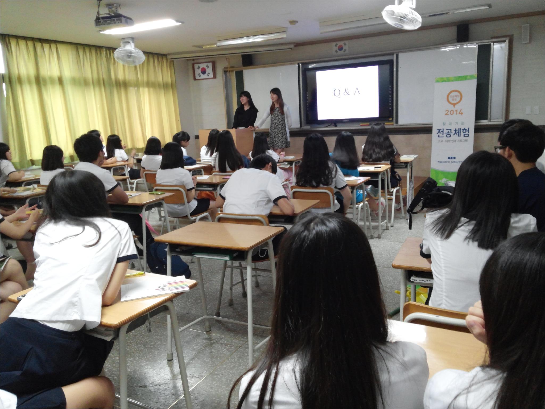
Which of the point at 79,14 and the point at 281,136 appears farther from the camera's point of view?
the point at 281,136

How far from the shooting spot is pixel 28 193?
4289mm

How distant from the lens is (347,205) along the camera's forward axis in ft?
13.9

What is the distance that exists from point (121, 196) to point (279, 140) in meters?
4.44

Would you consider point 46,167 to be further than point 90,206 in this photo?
Yes

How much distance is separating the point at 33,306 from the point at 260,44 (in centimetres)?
729

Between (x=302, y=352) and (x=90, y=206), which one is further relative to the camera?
(x=90, y=206)

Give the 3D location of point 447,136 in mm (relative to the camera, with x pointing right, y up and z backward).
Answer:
(2860, 1107, -6773)

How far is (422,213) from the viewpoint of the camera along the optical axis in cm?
579

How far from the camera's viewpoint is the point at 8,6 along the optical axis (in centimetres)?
460

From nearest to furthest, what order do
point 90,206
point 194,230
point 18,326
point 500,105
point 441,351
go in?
point 441,351, point 18,326, point 90,206, point 194,230, point 500,105

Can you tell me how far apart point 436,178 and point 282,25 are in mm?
3503

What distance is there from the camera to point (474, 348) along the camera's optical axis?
1.25 meters

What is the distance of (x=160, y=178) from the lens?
4410 millimetres

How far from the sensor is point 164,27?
235 inches

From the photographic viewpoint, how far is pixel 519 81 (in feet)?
21.6

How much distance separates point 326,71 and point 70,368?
24.2 feet

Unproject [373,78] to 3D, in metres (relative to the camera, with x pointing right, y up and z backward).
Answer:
(1.83, 2.29, -7.52)

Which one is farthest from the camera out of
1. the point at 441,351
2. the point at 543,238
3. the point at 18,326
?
the point at 18,326

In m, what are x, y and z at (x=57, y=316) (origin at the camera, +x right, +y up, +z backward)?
(-0.78, -0.41, -1.50)

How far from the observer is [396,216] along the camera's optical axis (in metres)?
5.62

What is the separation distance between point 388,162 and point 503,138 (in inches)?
112

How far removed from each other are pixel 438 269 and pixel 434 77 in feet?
20.3
